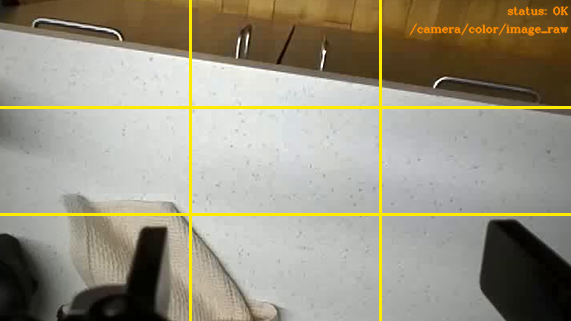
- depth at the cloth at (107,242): 21.3 inches
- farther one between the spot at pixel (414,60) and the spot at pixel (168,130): the spot at pixel (414,60)
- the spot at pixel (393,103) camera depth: 20.0 inches
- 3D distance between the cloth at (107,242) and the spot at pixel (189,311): 4.3 inches
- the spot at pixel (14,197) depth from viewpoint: 21.9 inches
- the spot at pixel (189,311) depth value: 22.5 inches
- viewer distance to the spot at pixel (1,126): 21.0 inches
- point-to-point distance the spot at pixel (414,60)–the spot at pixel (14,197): 27.8 inches
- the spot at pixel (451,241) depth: 21.5 inches
